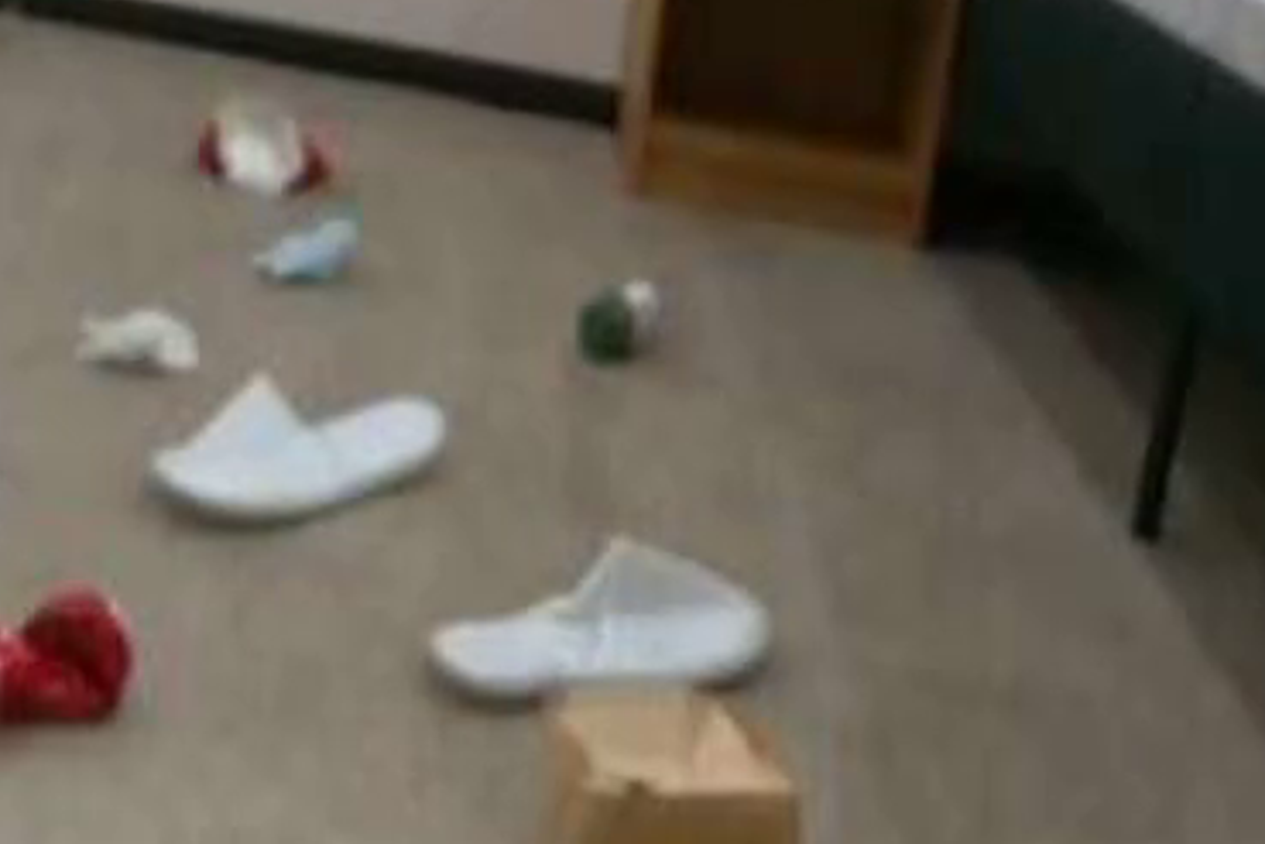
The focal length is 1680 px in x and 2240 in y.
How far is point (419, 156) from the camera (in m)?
2.203
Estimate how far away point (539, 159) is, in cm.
229.1
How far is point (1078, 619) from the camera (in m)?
1.374
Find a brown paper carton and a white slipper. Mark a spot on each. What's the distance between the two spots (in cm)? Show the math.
Brown paper carton: at (670, 797), depth ≈ 91.5 cm
White slipper: at (649, 615), depth ≈ 119.9 cm
Difference across the image ≈ 5.0 cm
Depth difference = 119.9 - 91.5 = 28.4 cm
Straight-line distance = sqrt(difference across the image^2 + depth difference^2) = sqrt(5.0^2 + 28.4^2) = 28.8 cm
